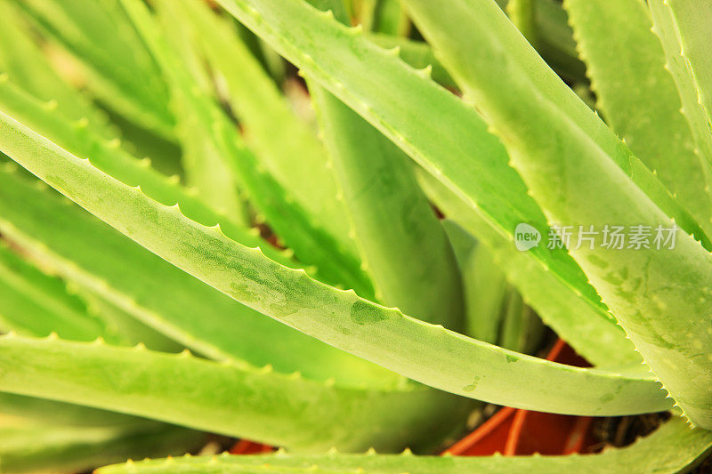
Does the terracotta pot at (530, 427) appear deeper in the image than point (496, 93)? yep
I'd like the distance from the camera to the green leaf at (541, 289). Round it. 64 centimetres
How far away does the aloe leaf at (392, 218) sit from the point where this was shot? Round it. 65 centimetres
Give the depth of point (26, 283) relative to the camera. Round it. 83 centimetres
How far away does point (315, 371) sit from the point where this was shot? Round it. 74 centimetres
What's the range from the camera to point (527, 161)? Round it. 45 centimetres
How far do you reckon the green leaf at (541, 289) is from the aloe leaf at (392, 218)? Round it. 10 centimetres
